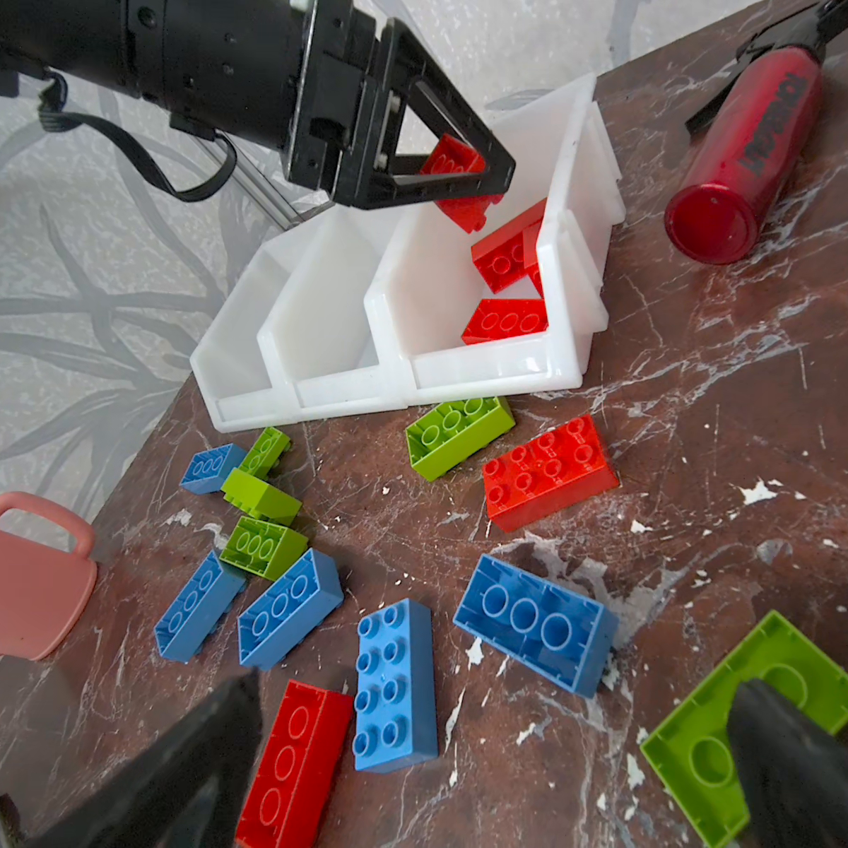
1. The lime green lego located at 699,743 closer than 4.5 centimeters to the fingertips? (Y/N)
N.
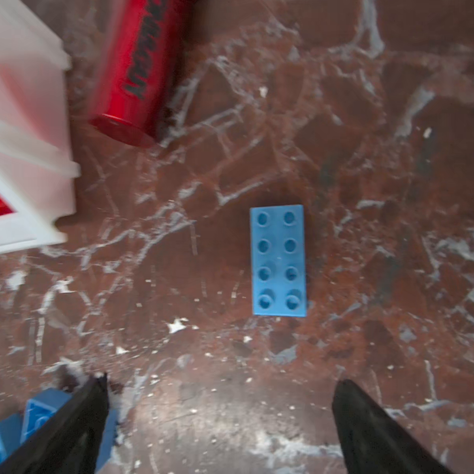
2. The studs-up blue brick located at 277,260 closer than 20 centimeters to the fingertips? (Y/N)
Y.
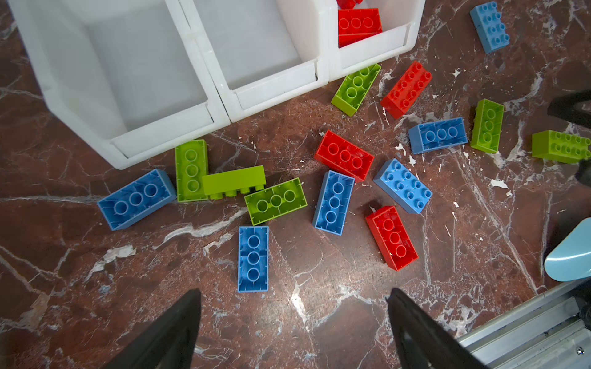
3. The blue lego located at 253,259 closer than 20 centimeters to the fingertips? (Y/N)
Y.
